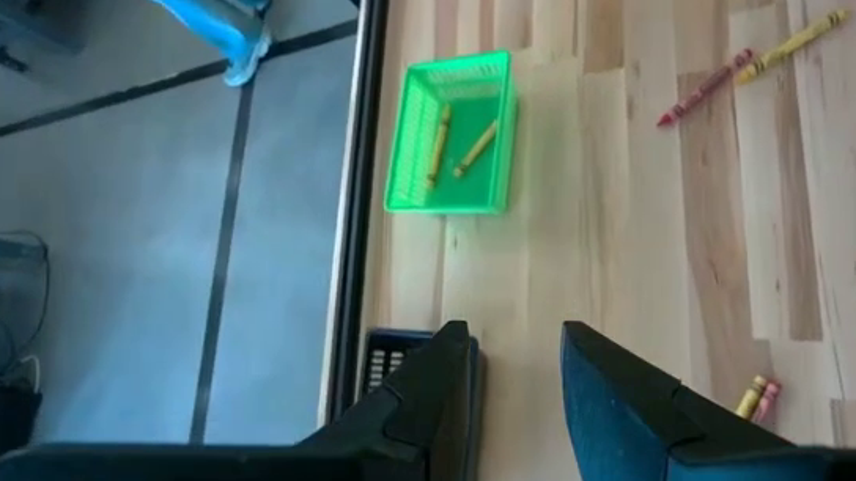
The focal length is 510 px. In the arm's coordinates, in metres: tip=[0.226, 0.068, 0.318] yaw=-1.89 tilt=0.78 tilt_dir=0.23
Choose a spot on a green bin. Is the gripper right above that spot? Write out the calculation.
Green bin: pixel (464, 82)
Going straight down, the gripper lands at: (684, 392)
Gap right in the picture ~ -0.166 m
Gap up in the picture ~ 0.300 m
Picture right, in the arm's axes = (cos(yaw), sin(yaw)) = (cos(-1.89), sin(-1.89)) = (-0.314, -0.949)
Picture up, in the arm's axes = (-sin(yaw), cos(yaw)) = (0.949, -0.314)
Move = gap right * picture right + gap up * picture up = -0.166 * (-0.314, -0.949) + 0.300 * (0.949, -0.314) = (0.337, 0.063) m
New position = tip + move = (0.226, 0.068) + (0.337, 0.063) = (0.563, 0.131) m
Length of the move = sqrt(0.337**2 + 0.063**2) = 0.343 m
Lined up (within 0.02 m)? 0.343 >= 0.02, so no
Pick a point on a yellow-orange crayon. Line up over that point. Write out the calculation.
Yellow-orange crayon: pixel (468, 162)
Going straight down, the gripper lands at: (684, 392)
Gap right in the picture ~ -0.174 m
Gap up in the picture ~ 0.225 m
Picture right, in the arm's axes = (cos(yaw), sin(yaw)) = (cos(-1.89), sin(-1.89)) = (-0.314, -0.949)
Picture up, in the arm's axes = (-sin(yaw), cos(yaw)) = (0.949, -0.314)
Move = gap right * picture right + gap up * picture up = -0.174 * (-0.314, -0.949) + 0.225 * (0.949, -0.314) = (0.268, 0.094) m
New position = tip + move = (0.226, 0.068) + (0.268, 0.094) = (0.494, 0.162) m
Length of the move = sqrt(0.268**2 + 0.094**2) = 0.284 m
Lined up before moving (within 0.02 m)? 0.284 >= 0.02, so no
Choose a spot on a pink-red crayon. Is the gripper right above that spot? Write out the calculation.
Pink-red crayon: pixel (741, 58)
Going straight down, the gripper lands at: (684, 392)
Gap right in the picture ~ 0.077 m
Gap up in the picture ~ 0.268 m
Picture right, in the arm's axes = (cos(yaw), sin(yaw)) = (cos(-1.89), sin(-1.89)) = (-0.314, -0.949)
Picture up, in the arm's axes = (-sin(yaw), cos(yaw)) = (0.949, -0.314)
Move = gap right * picture right + gap up * picture up = 0.077 * (-0.314, -0.949) + 0.268 * (0.949, -0.314) = (0.230, -0.157) m
New position = tip + move = (0.226, 0.068) + (0.230, -0.157) = (0.456, -0.089) m
Length of the move = sqrt(0.230**2 + (-0.157)**2) = 0.278 m
Lined up (within 0.02 m)? 0.278 >= 0.02, so no
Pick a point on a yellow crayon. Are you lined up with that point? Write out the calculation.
Yellow crayon: pixel (808, 35)
Going straight down, the gripper lands at: (684, 392)
Gap right in the picture ~ 0.125 m
Gap up in the picture ~ 0.273 m
Picture right, in the arm's axes = (cos(yaw), sin(yaw)) = (cos(-1.89), sin(-1.89)) = (-0.314, -0.949)
Picture up, in the arm's axes = (-sin(yaw), cos(yaw)) = (0.949, -0.314)
Move = gap right * picture right + gap up * picture up = 0.125 * (-0.314, -0.949) + 0.273 * (0.949, -0.314) = (0.220, -0.204) m
New position = tip + move = (0.226, 0.068) + (0.220, -0.204) = (0.446, -0.136) m
Length of the move = sqrt(0.220**2 + (-0.204)**2) = 0.300 m
Lined up (within 0.02 m)? 0.300 >= 0.02, so no
